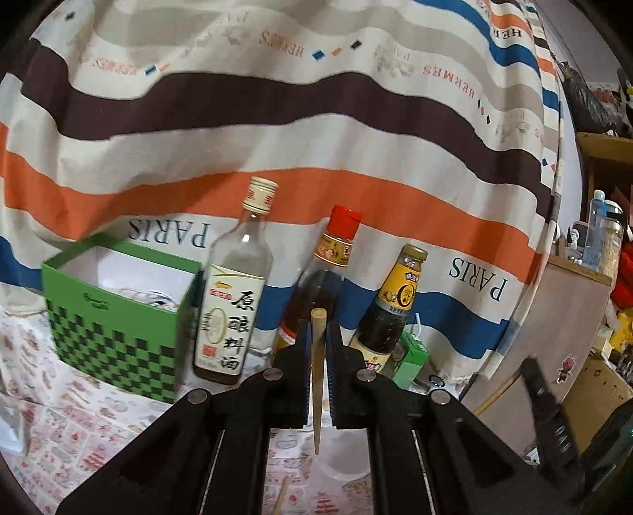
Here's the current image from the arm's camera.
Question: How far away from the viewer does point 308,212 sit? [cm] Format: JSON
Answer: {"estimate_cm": 26.6}

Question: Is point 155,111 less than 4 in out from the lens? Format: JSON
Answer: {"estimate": false}

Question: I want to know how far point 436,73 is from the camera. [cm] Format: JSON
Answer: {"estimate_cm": 22.0}

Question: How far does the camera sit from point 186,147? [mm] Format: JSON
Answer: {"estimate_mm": 209}

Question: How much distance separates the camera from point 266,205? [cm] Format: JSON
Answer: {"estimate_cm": 23.5}

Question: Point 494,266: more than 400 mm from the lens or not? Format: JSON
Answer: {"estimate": false}

